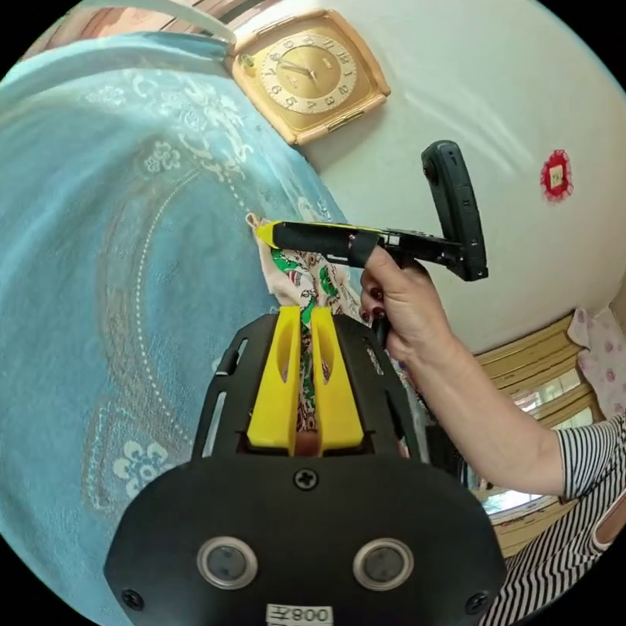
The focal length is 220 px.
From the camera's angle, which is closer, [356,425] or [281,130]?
[356,425]

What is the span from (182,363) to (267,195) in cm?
31.2

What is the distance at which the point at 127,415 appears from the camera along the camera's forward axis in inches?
3.57

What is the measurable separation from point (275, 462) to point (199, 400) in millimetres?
120

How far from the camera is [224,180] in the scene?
0.807ft

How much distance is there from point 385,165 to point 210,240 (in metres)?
0.754

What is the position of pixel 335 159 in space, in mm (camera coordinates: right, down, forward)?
(83, -547, 662)

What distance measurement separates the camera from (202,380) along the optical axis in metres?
0.148

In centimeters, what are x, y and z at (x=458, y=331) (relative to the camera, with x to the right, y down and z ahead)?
(108.9, 13.2, 141.0)

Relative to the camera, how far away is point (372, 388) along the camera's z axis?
7.8 centimetres

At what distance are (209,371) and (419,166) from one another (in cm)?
90.4

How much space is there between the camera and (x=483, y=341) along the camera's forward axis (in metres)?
1.500

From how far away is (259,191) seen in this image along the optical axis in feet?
1.050

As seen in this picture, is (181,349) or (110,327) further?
(181,349)

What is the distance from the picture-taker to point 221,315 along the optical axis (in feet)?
0.614

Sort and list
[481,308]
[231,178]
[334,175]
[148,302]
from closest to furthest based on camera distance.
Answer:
1. [148,302]
2. [231,178]
3. [334,175]
4. [481,308]

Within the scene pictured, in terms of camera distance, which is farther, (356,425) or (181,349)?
(181,349)

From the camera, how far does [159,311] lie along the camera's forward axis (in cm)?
13.4

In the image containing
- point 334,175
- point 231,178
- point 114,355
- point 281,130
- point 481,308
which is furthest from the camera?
point 481,308

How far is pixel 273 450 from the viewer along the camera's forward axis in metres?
0.060

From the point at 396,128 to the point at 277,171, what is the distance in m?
0.519

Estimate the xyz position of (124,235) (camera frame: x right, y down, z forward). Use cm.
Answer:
(-14.0, -5.9, 11.8)

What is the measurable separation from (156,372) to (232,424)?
3.77 inches
